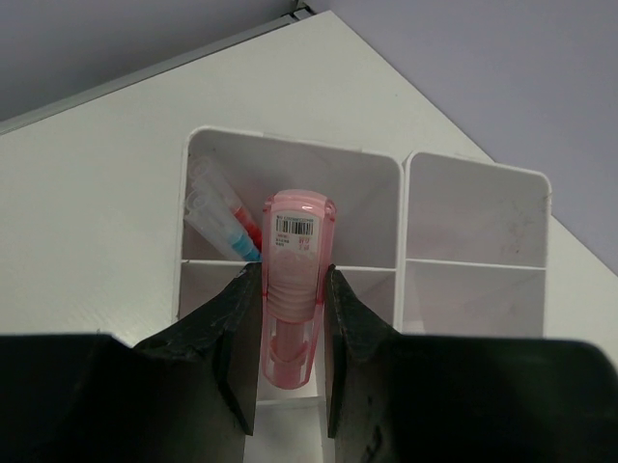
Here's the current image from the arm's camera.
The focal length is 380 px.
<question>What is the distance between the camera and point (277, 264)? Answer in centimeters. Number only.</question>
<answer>13.9</answer>
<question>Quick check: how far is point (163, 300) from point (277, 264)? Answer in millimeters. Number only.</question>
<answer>134</answer>
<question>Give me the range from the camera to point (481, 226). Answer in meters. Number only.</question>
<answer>0.230</answer>
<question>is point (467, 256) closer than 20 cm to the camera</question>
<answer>No</answer>
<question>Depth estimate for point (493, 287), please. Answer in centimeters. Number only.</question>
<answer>20.9</answer>
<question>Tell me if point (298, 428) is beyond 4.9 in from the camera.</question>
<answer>Yes</answer>
